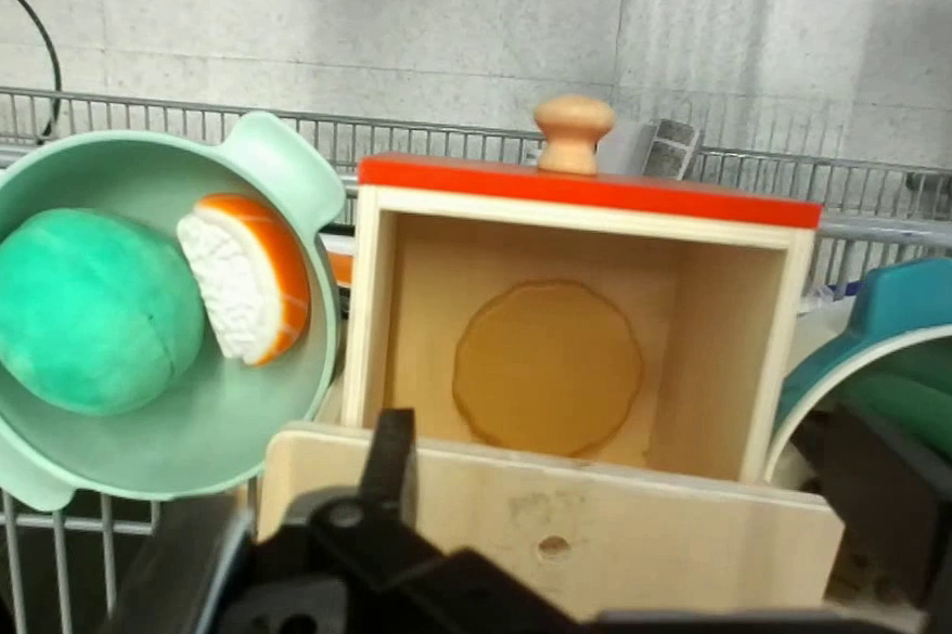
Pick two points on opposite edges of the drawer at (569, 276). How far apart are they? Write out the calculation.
Physical span: about 11.0 cm
Edges: (356, 245), (796, 311)
Span in the image = sqrt((796 - 356)^2 + (311 - 245)^2) = 445 px
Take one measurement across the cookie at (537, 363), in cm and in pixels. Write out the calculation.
Physical span: about 6.7 cm
Edges: (454, 352), (643, 379)
Span in the image = sqrt((643 - 454)^2 + (379 - 352)^2) = 191 px
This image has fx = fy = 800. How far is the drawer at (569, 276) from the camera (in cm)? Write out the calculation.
Depth = focal length * physical span / span in the image = 800 * 11.0 / 445 = 19.8 cm
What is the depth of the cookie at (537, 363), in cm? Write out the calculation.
Depth = focal length * physical span / span in the image = 800 * 6.7 / 191 = 28.1 cm
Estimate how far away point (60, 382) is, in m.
0.235
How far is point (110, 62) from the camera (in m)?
0.931
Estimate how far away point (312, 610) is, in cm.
11.4
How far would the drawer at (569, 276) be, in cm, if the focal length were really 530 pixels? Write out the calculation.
Depth = focal length * physical span / span in the image = 530 * 11.0 / 445 = 13.1 cm
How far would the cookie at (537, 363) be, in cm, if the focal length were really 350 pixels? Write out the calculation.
Depth = focal length * physical span / span in the image = 350 * 6.7 / 191 = 12.3 cm
